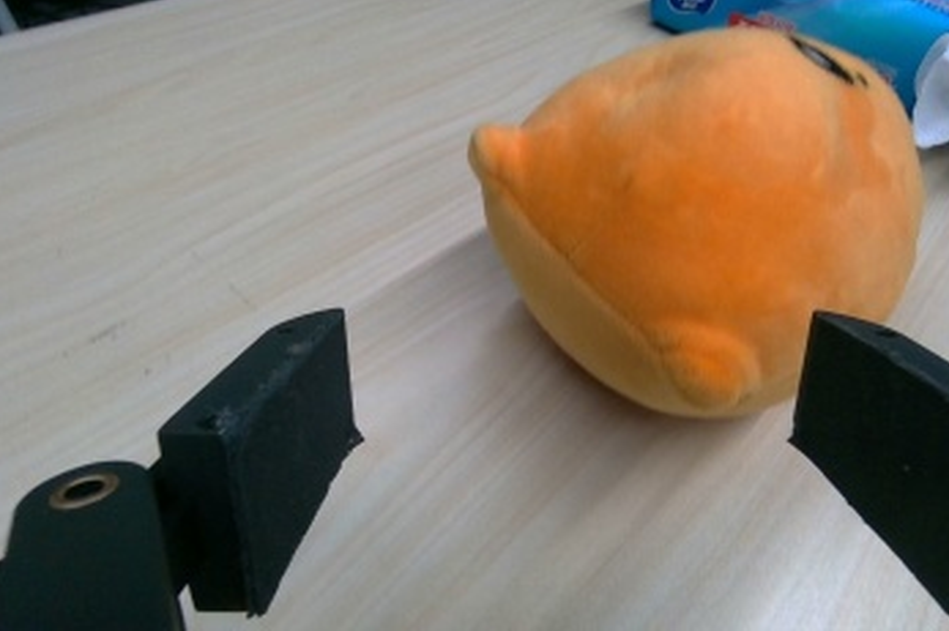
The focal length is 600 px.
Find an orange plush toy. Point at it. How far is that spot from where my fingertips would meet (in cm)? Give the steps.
Where the fingertips would meet: at (572, 342), depth ≈ 11.4 cm
Orange plush toy: at (706, 208), depth ≈ 14.6 cm
Ahead = object depth − fingertip depth = 14.6 − 11.4 = 3.2 cm
Right of the fingertips ≈ 3.6 cm
Down from the fingertips ≈ -3.1 cm
Straight-line distance = √(ahead² + right² + down²) = √(3.2² + 3.6² + (-3.1)²) = 5.7 cm
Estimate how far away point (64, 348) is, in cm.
20.8
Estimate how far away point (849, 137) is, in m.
0.16
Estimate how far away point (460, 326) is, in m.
0.23
